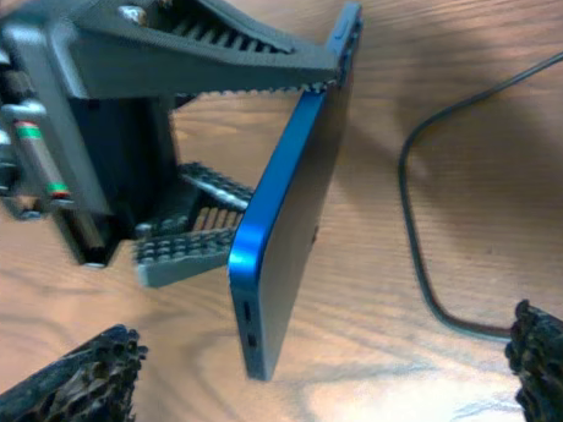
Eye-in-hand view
Tell me the distance from the camera to the surface at 349,136. (Unit: mm)
Approximately 321 mm.

Judge whether the surface at 542,173 lies more than 100 mm away from the camera.
Yes.

How far does the camera sit from the surface at 378,130? (Unit: mm)
Approximately 307 mm.

Between the surface at 449,7 and the surface at 541,94, which is at greater depth?
The surface at 449,7.

Is the camera more than 120 mm away from the surface at 317,255?
Yes.

Give me the depth of the surface at 476,18. (Unit: mm)
Approximately 284 mm.

